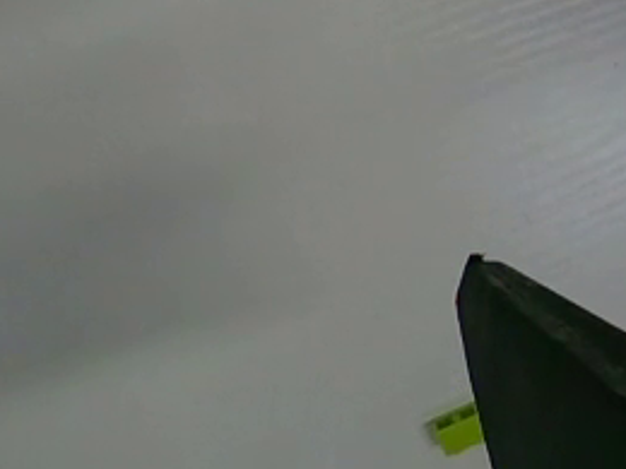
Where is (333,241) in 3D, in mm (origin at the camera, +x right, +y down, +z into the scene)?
(5, 2, 280)

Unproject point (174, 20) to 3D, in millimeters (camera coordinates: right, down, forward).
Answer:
(-38, -58, 250)

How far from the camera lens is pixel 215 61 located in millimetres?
255

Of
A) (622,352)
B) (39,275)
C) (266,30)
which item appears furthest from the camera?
(39,275)

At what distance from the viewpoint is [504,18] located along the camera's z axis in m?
0.259

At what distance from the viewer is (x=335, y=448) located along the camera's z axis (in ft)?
1.009

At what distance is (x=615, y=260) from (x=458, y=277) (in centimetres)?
4.7

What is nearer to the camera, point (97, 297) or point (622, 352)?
point (622, 352)

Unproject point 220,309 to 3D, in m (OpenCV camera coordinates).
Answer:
(-0.028, 0.022, 0.285)

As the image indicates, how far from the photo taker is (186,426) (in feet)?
0.983

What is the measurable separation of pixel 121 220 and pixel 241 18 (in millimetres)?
68

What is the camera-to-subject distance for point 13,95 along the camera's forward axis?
253 mm

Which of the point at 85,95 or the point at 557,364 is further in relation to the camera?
the point at 85,95

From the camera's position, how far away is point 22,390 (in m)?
0.289

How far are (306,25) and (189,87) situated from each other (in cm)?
3.7

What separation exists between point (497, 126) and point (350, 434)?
10.8 centimetres

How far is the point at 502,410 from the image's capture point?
5.28 inches

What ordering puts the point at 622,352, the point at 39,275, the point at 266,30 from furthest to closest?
1. the point at 39,275
2. the point at 266,30
3. the point at 622,352

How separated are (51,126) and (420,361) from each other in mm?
132

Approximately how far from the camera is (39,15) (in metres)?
0.246

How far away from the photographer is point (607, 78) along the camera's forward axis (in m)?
0.269

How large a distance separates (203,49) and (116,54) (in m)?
0.024

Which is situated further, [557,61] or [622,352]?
[557,61]
